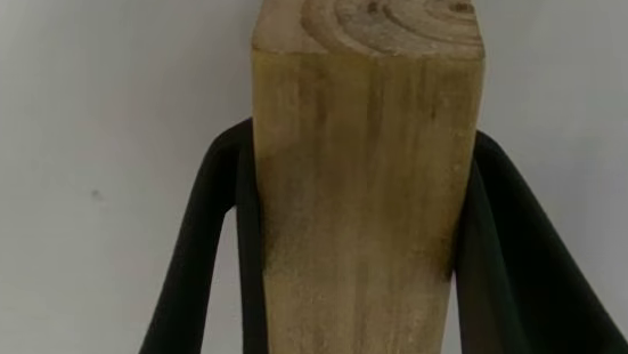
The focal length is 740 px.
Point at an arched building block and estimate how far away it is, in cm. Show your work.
Pixel: (361, 188)
Edge pixels: (255, 170), (467, 179)
Size in the image = √((467 − 255)² + (179 − 170)²) = 212 px
Real size ≈ 2.9 cm
Depth = focal length × real size ÷ size in the image = 740 × 2.9 ÷ 212 = 10.1 cm
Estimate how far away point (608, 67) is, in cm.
12.5
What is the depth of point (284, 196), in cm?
10.3
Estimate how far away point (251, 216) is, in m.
0.100
